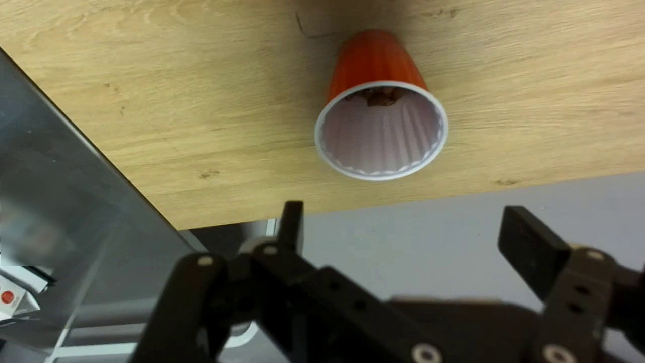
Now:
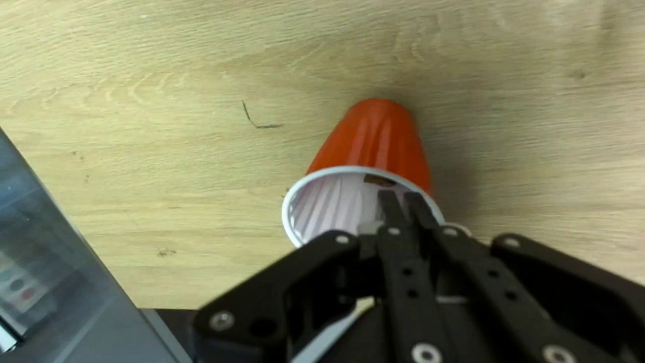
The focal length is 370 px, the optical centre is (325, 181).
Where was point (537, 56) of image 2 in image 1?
out of view
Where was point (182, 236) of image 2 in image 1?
[225, 156]
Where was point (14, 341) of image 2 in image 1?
[45, 282]
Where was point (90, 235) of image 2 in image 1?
[128, 168]
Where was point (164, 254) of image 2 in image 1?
[206, 176]
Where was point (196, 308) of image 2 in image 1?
[239, 222]
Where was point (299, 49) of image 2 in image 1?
out of view
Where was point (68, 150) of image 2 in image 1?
[100, 83]
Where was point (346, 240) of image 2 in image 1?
on the gripper
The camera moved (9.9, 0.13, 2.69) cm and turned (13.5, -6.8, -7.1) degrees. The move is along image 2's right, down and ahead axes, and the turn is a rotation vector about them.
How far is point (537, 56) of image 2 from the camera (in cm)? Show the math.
Same point in image 1: out of view, so can't triangulate
Depth by eye ≈ 25.3 cm
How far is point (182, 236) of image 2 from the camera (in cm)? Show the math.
Same point in image 1: (225, 156)
Lens distortion: small
Corrected for the turn = (225, 156) rotated by (-13.5, 6.8, 7.1) degrees = (269, 234)
Parallax in x = 269 − 182 = 87 px
Pixels from centre = 269 − 325 = -56 px
Depth = (focal length × move right − pixels from centre × move ahead) / parallax = (370 × 9.9 − (-56) × 2.69) / 87 = (3663 − (-150.64)) / 87 = 3813.64 / 87 = 43.8 cm
